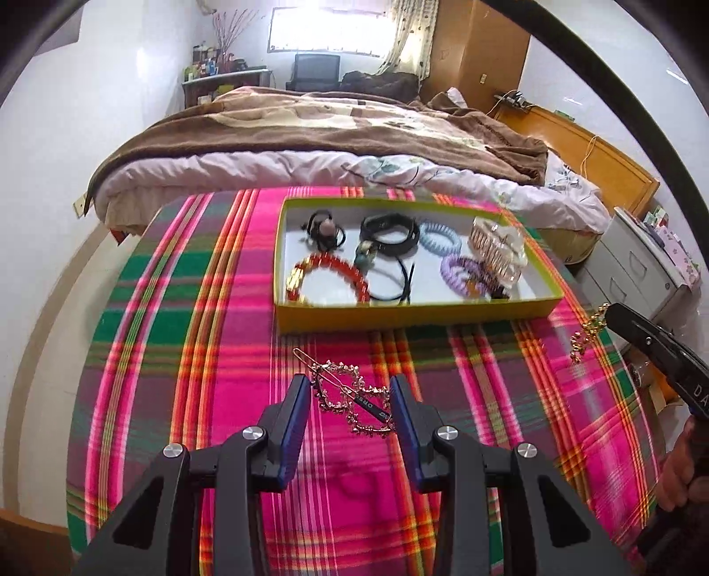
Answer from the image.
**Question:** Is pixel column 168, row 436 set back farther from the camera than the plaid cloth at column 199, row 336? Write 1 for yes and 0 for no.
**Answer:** 0

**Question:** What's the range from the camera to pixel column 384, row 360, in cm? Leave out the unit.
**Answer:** 19.6

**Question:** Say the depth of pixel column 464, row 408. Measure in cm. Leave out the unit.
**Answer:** 17.7

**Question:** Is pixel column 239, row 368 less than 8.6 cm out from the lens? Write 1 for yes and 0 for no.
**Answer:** 0

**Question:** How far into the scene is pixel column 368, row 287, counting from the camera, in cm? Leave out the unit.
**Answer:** 22.9

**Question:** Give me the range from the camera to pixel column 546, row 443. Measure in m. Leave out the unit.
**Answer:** 0.158

